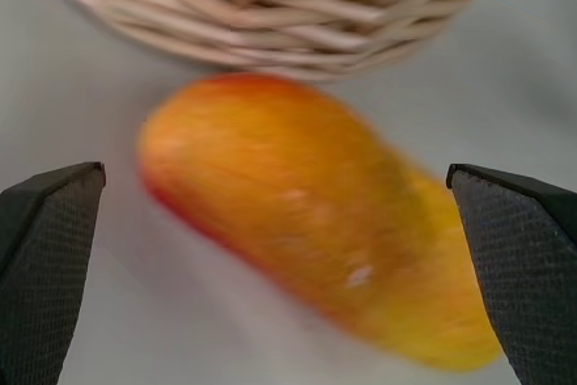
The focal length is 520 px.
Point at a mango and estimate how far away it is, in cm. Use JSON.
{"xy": [258, 159], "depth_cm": 11.8}
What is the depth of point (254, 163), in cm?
11.8
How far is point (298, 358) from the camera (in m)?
0.139
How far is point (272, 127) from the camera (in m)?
0.119
